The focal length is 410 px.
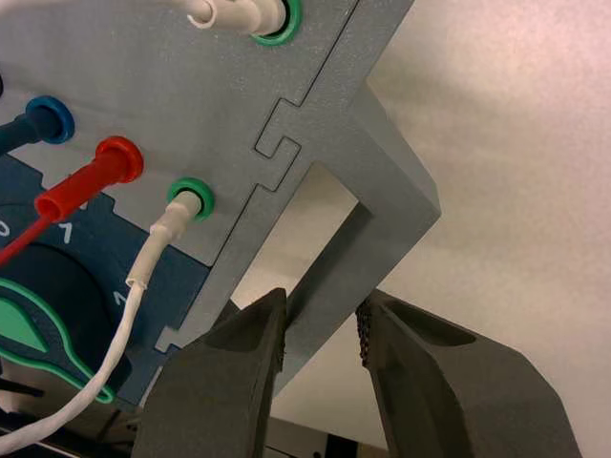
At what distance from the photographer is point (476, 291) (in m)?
0.226

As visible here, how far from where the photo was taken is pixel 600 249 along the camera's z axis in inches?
7.88

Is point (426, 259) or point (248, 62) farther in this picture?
point (426, 259)

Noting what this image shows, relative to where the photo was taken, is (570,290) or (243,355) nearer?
(243,355)

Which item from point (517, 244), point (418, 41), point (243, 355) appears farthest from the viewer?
point (517, 244)

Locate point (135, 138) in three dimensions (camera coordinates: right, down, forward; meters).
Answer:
(-0.048, -0.026, 0.114)

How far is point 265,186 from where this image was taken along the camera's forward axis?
11.4cm

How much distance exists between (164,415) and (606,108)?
19.8 cm

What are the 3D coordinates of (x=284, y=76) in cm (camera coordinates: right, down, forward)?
(-0.5, -3.7, 9.8)

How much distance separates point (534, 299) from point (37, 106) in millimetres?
239

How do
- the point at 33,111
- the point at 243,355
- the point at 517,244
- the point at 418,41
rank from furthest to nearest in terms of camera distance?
the point at 517,244, the point at 418,41, the point at 33,111, the point at 243,355

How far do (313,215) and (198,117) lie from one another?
0.119 m

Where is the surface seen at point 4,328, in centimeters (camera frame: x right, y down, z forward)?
(-10.5, 3.5, 13.9)

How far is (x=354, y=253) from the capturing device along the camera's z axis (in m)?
0.119

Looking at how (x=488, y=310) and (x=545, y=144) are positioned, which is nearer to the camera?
(x=545, y=144)

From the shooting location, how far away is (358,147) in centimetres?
10.3

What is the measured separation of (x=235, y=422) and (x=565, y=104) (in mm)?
180

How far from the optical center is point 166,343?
159 mm

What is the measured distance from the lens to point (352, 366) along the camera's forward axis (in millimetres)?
274

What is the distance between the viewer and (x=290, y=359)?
0.481ft

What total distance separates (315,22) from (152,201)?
71 mm

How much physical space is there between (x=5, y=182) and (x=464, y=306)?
0.734 feet

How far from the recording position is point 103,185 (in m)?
0.107
